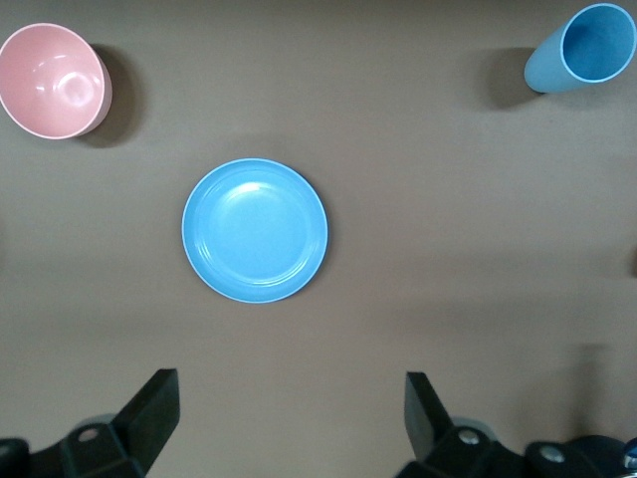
**Question:** To center the gripper on the blue plate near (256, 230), go left or right?
**Answer:** The answer is left.

**Question:** Looking at the wrist camera feed, what's the up/down separation between the blue plate and the gripper's pointing line?
**Answer:** The blue plate is 3.0 centimeters up.

**Question:** Suppose you drive the end effector forward by 80 centimeters. Would you still come up short of the blue plate? Yes or no?
**Answer:** no

